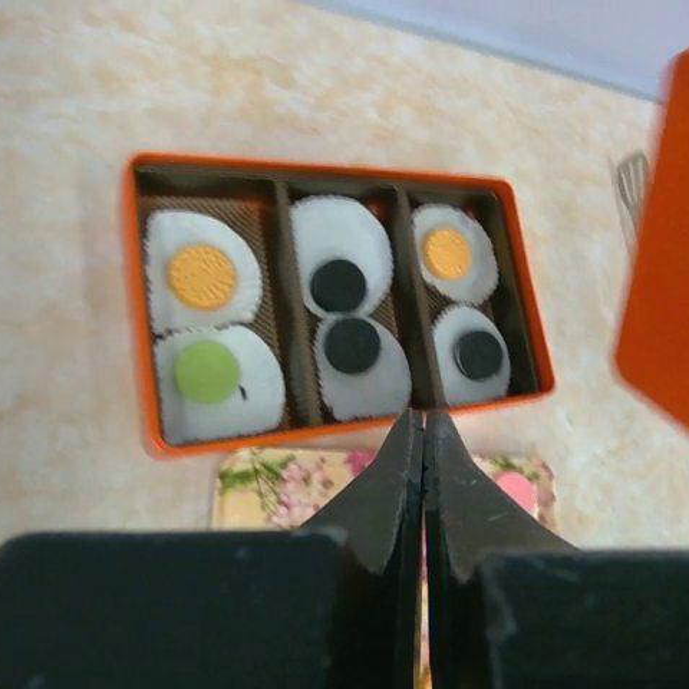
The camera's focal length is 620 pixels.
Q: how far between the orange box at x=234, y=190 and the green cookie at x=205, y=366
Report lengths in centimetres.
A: Around 13.6cm
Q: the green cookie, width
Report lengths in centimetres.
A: Around 4.4cm
